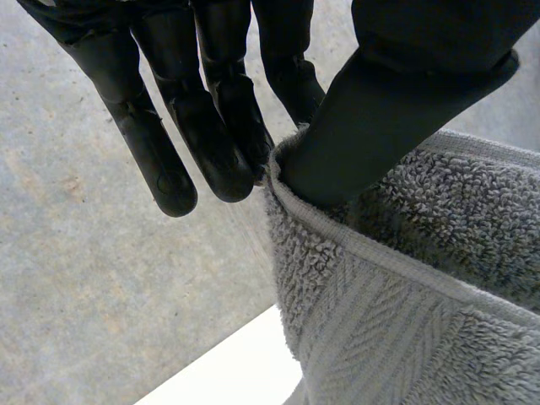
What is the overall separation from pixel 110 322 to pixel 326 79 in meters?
0.704

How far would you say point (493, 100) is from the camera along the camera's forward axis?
3.223ft

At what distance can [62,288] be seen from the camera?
58.5 centimetres

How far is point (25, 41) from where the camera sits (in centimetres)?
58.3

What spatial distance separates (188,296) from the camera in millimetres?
660

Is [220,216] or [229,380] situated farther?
[220,216]

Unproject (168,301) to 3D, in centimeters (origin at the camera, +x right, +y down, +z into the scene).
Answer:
(-20.0, 18.9, 64.6)

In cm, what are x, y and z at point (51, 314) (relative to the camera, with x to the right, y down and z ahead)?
(-38.7, 19.2, 57.7)

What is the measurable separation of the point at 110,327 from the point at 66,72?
0.478 meters

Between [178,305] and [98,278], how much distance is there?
156 millimetres

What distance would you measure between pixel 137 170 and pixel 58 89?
19.9 cm

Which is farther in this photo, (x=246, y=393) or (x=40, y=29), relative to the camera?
(x=40, y=29)

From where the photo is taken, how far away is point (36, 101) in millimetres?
585

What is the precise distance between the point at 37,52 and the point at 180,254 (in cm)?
44.8

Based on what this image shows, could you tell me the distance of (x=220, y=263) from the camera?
2.249 ft

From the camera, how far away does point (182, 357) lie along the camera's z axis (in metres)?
0.649

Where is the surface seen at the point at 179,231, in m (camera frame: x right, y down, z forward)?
(-0.182, 0.052, 0.660)

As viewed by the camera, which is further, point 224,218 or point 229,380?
point 224,218

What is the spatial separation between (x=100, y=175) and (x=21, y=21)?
0.972 ft

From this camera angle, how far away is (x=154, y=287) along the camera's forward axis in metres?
0.639

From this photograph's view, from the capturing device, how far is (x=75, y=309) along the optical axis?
0.590 meters
